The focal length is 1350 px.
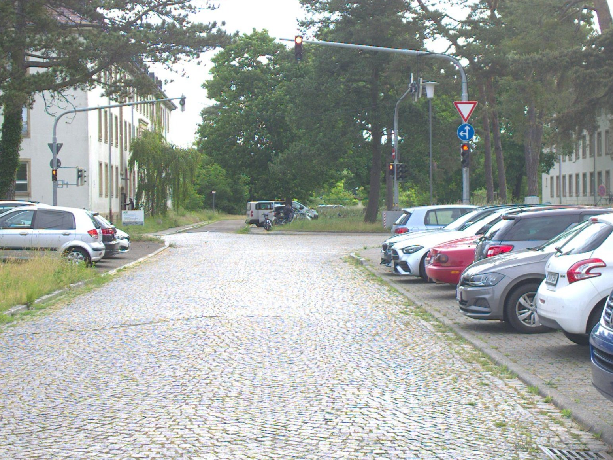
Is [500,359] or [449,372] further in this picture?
[500,359]

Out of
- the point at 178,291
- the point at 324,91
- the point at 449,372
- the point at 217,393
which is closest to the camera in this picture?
the point at 217,393

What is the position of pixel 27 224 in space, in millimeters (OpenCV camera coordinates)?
(-6463, -130, 31246)

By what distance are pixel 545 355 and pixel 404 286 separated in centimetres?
1108

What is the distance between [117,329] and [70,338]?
45.4 inches

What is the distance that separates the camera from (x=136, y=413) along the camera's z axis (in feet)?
32.3

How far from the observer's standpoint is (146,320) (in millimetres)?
17735

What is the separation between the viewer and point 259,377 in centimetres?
1180

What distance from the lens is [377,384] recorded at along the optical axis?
11.5 metres

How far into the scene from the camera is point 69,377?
12055mm

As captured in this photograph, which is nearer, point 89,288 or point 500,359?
point 500,359

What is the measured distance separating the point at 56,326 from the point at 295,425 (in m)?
8.64

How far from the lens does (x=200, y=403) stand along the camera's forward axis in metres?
10.3

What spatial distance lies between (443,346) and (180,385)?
4.72 metres

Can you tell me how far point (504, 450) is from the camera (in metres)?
8.72

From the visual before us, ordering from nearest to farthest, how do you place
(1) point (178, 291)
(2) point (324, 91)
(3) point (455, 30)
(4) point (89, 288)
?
(1) point (178, 291)
(4) point (89, 288)
(3) point (455, 30)
(2) point (324, 91)

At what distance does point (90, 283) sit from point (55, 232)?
5056mm

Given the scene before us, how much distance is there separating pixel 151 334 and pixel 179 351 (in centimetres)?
196

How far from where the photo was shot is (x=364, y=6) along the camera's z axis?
75.0m

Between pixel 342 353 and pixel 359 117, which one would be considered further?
pixel 359 117

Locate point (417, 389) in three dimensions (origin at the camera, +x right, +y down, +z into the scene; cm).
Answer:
(92, 132, 1133)

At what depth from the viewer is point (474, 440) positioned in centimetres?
906

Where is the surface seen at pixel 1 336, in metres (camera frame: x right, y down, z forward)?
(-3.65, 1.26, 16.17)
